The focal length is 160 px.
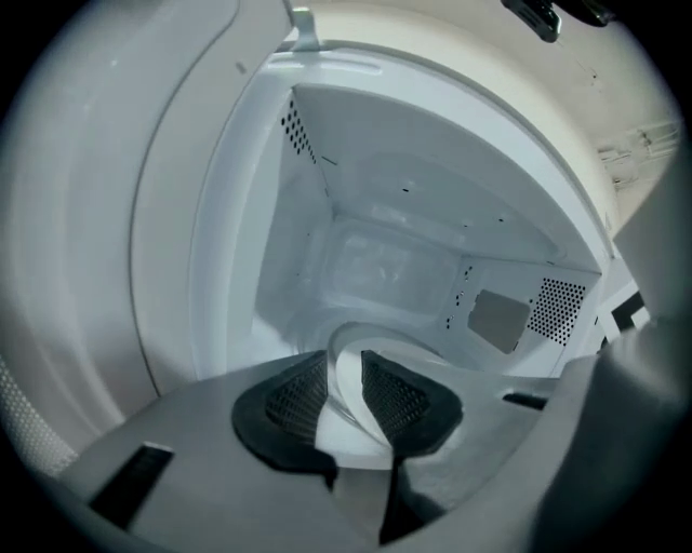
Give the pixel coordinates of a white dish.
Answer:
(340, 432)

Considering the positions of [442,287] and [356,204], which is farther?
[442,287]

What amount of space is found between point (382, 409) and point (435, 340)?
0.244m

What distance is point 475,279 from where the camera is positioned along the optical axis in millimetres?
259

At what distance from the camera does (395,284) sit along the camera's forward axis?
12.78 inches

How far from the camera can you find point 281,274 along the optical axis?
0.174 meters

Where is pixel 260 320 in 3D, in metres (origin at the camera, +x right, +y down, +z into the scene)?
(-0.077, 0.041, 0.134)

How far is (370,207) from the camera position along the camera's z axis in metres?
0.237

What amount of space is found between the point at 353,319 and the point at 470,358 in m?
0.207

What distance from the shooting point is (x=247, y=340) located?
3.16 inches

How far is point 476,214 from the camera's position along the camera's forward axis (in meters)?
0.153

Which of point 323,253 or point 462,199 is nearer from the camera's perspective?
point 462,199

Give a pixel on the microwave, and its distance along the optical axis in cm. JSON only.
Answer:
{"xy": [388, 259], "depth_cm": 31.7}

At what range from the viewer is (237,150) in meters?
0.040

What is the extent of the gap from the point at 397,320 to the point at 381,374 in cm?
26.0

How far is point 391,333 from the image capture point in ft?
0.856

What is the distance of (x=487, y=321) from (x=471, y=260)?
0.425 ft

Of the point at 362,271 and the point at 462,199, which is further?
the point at 362,271

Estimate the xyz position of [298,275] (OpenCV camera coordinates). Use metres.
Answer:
(-0.072, 0.003, 0.245)
